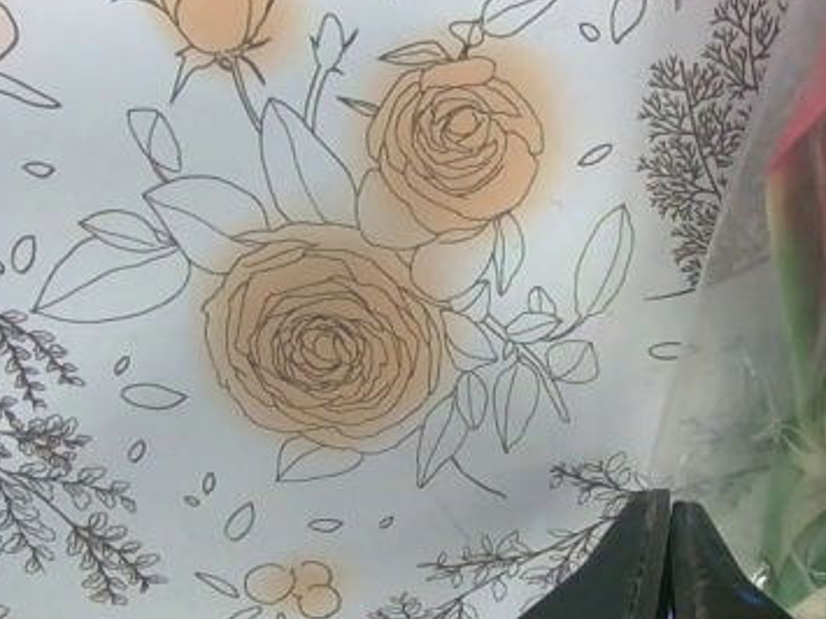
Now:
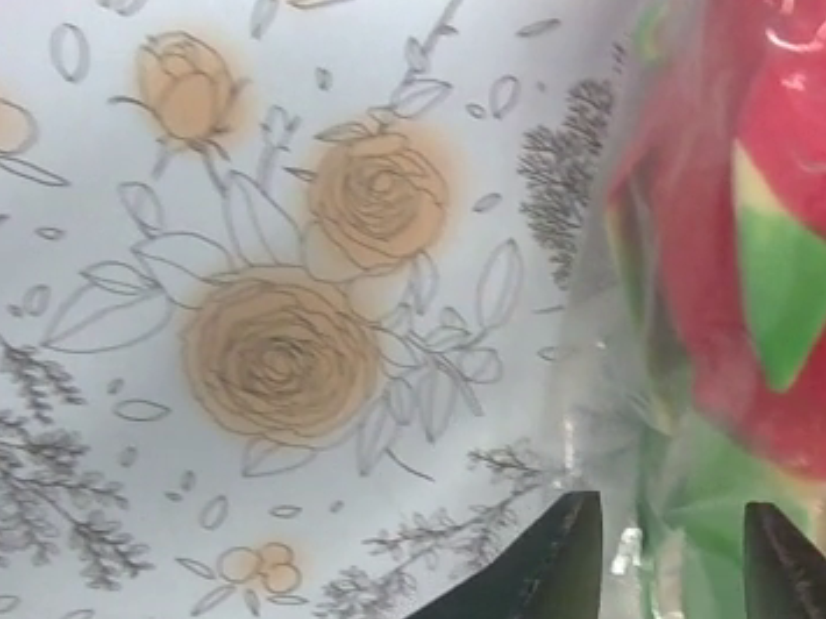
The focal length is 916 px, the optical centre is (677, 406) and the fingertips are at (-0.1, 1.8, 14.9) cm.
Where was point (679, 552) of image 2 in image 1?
[823, 615]
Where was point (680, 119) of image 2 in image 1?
out of view
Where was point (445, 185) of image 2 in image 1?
[543, 129]
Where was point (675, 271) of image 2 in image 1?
out of view
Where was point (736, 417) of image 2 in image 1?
out of view
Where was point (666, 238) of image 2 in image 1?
out of view
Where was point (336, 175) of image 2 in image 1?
[403, 110]
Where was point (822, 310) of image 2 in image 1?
out of view
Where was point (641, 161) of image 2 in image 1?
out of view
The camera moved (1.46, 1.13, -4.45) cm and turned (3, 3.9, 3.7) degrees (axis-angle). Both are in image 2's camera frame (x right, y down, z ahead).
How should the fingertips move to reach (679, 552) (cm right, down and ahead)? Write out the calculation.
In image 1: (823, 615)
Lens distortion: small
Without the rotation = (823, 615) rotated by (-3, -3.9, -3.7) degrees = (776, 656)
Parallax in y = 656 - 552 = 104 px
Pixels from centre = 656 - 406 = 250 px
Depth = (focal length * move down - pixels from centre * move ahead) / parallax = (916 * 1.13 - 250 * (-4.45)) / 104 = (1035.08 - (-1112.5)) / 104 = 2147.58 / 104 = 20.6 cm
Right of the camera = (x - centre x) * depth / focal length = (679 - 677) * 20.6 / 916 = 0.0 cm
Down from the camera = (y - centre y) * depth / focal length = (552 - 406) * 20.6 / 916 = 3.3 cm
Offset = (right, down, depth) - fingertips = (0.0, 3.3, 20.6) - (-0.1, 1.8, 14.9) = (0.1, 1.5, 5.7) cm
Would closing now pinch that exact spot? no
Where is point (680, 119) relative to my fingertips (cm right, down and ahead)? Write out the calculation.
In image 1: out of view, so can't triangulate
Depth: about 14.0 cm
Right of the camera = (x - centre x) * depth / focal length = (680 - 677) * 14.0 / 916 = 0.0 cm
Down from the camera = (y - centre y) * depth / focal length = (119 - 406) * 14.0 / 916 = -4.4 cm
Offset = (right, down, depth) - fingertips = (0.0, -4.4, 14.0) - (-0.1, 1.8, 14.9) = (0.1, -6.2, -0.9) cm
Would closing now pinch that exact spot? no
